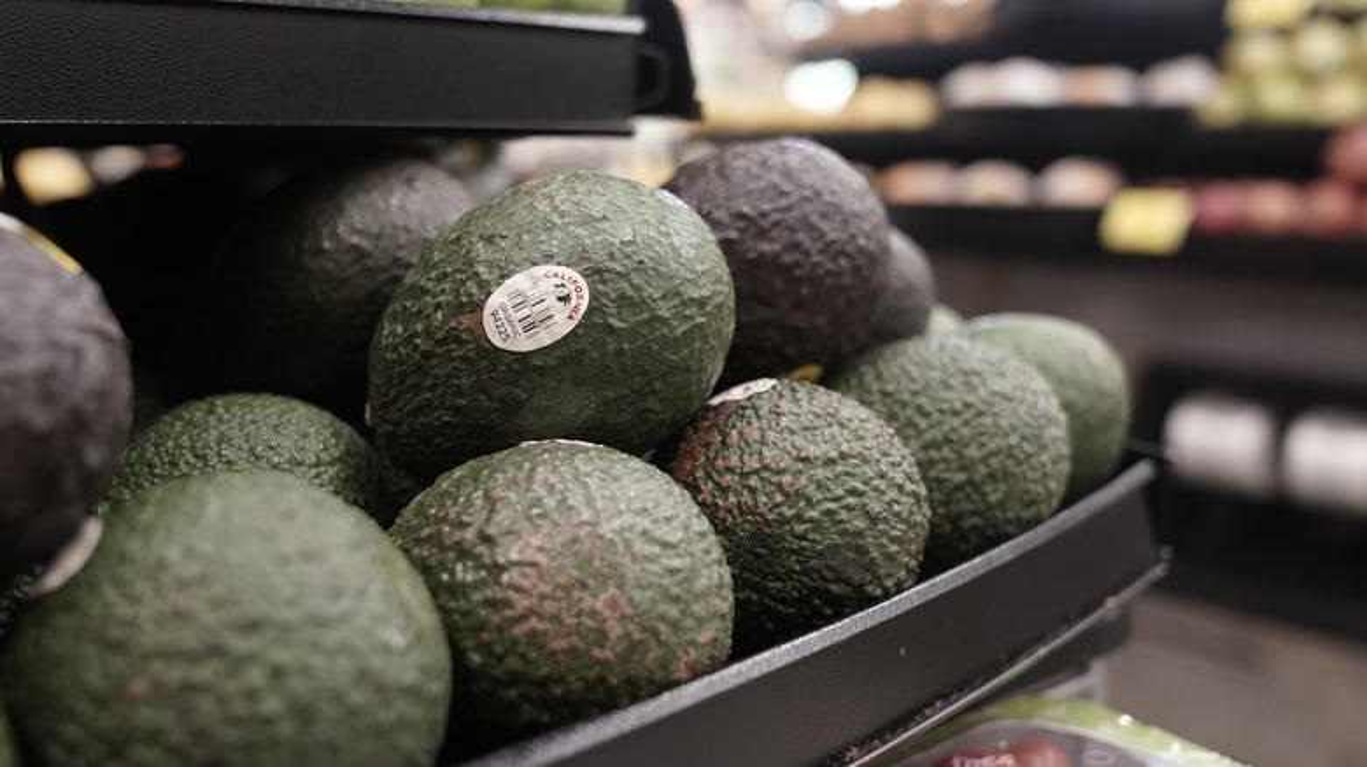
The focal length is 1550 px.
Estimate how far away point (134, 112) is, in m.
0.36
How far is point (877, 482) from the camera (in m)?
0.37
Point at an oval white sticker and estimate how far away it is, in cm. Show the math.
Location: (535, 309)
Opposite edges: (484, 333), (587, 282)
Span in the image = sqrt((587 - 484)**2 + (333 - 282)**2) = 115 px
Actual span ~ 2.7 cm
Depth = focal length * actual span / span in the image = 1550 * 2.7 / 115 = 36.4 cm
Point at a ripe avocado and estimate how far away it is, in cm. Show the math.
Location: (577, 300)
Opposite edges: (370, 398), (721, 254)
Span in the image = sqrt((721 - 370)**2 + (398 - 254)**2) = 379 px
Actual span ~ 9.0 cm
Depth = focal length * actual span / span in the image = 1550 * 9.0 / 379 = 36.8 cm
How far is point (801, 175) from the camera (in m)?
0.40
